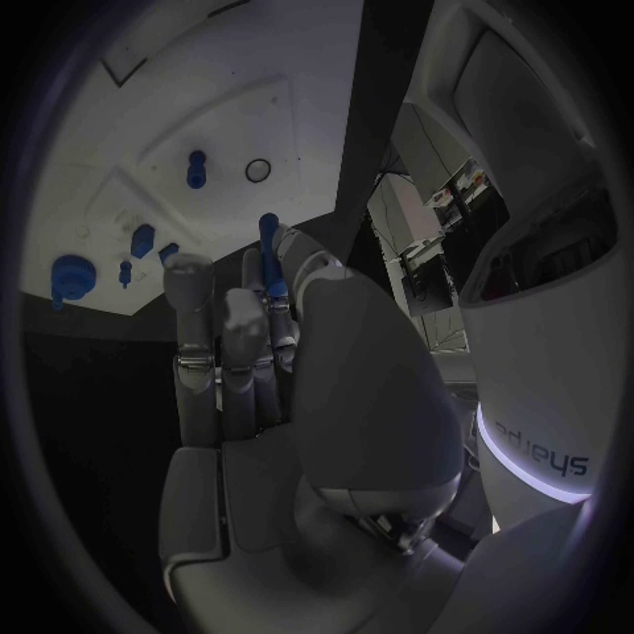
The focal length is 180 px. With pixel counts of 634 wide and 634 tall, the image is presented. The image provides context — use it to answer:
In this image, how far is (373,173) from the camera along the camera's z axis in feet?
0.637

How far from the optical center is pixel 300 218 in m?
0.228

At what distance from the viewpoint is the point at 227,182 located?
0.416 feet

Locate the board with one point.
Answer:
(198, 94)

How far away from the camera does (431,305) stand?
1.384 m

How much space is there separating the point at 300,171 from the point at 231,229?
0.095 meters

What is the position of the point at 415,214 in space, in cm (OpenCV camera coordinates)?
(85.3, -67.9, 124.5)

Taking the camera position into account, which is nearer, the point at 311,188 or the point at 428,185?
the point at 311,188

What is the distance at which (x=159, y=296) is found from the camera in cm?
23.4

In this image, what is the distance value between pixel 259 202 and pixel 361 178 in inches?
5.10

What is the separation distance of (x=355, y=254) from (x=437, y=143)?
0.831 m

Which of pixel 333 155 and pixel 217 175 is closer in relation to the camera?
pixel 217 175

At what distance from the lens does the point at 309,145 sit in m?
0.131

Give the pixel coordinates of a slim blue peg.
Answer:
[268, 247]

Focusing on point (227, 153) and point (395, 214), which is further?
point (395, 214)

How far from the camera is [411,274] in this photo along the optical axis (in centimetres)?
134.9

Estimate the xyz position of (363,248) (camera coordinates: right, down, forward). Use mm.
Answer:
(404, -428, 1337)

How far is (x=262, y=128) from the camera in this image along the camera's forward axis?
0.097 metres
